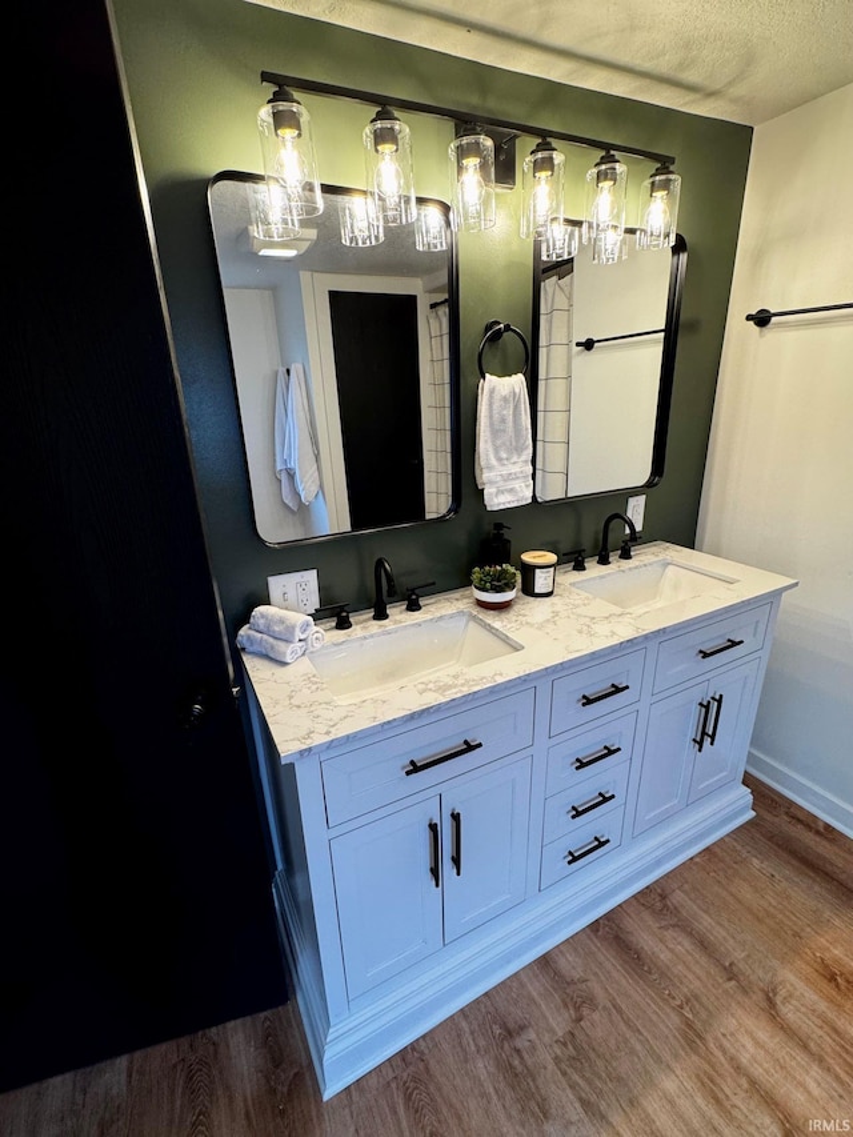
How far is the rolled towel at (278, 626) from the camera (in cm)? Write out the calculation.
Edge pixels: (250, 615), (313, 632)
Physical span ≈ 16.3 cm
Span in the image = √((313 − 250)² + (632 − 615)²) = 65 px
Focal length ≈ 520 px
Distance = focal length × physical span / span in the image = 520 × 16.3 / 65 = 130.4 cm
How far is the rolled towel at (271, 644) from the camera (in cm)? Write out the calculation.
Edge pixels: (237, 634), (304, 655)
Physical span ≈ 17.1 cm
Span in the image = √((304 − 237)² + (655 − 634)²) = 70 px
Distance = focal length × physical span / span in the image = 520 × 17.1 / 70 = 127.0 cm
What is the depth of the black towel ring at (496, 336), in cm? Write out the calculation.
Edge pixels: (485, 327), (484, 378)
Physical span ≈ 15.2 cm
Span in the image = √((485 − 484)² + (378 − 327)²) = 51 px
Distance = focal length × physical span / span in the image = 520 × 15.2 / 51 = 155.0 cm
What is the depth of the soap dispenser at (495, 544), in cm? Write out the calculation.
Edge pixels: (495, 522), (495, 566)
Physical span ≈ 13.8 cm
Span in the image = 566 − 522 = 44 px
Distance = focal length × physical span / span in the image = 520 × 13.8 / 44 = 163.1 cm
